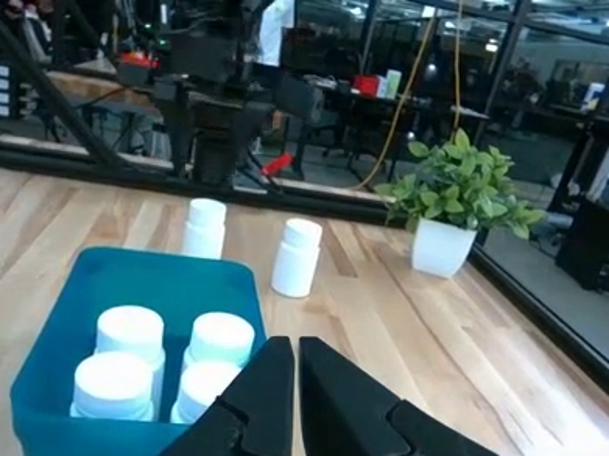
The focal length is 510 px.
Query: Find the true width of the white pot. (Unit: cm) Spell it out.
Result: six centimetres
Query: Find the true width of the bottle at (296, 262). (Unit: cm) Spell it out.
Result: four centimetres
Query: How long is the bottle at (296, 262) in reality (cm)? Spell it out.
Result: eight centimetres
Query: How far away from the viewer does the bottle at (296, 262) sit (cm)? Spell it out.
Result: forty-nine centimetres
